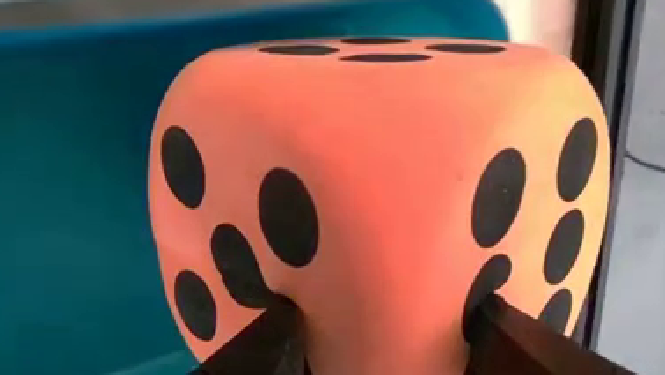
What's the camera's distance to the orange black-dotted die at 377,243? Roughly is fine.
About 3 inches
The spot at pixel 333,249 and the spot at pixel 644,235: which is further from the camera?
The spot at pixel 644,235
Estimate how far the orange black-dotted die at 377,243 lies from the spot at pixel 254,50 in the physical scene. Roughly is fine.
About 2 inches
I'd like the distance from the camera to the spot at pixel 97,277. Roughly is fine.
About 7 inches
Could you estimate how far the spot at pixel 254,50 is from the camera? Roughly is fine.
About 4 inches
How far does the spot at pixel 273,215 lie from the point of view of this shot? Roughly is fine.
About 4 inches
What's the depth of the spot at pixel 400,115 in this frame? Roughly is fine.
About 3 inches
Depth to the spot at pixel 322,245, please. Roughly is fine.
About 3 inches
